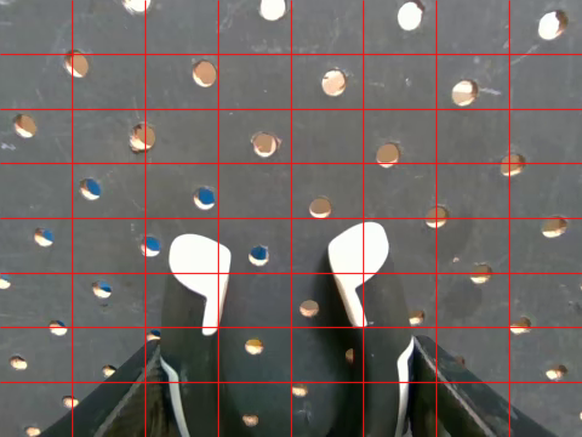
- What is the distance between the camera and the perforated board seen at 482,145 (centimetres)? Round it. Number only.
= 8
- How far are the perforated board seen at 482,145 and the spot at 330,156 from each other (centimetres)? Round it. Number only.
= 3
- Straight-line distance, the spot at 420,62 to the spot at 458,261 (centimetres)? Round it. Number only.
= 5
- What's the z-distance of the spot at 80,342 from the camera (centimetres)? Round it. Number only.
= 10
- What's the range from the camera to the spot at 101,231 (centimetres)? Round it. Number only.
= 9
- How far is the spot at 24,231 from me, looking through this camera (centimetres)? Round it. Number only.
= 9
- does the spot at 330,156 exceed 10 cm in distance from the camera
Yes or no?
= no
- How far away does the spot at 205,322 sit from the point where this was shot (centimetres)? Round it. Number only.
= 8
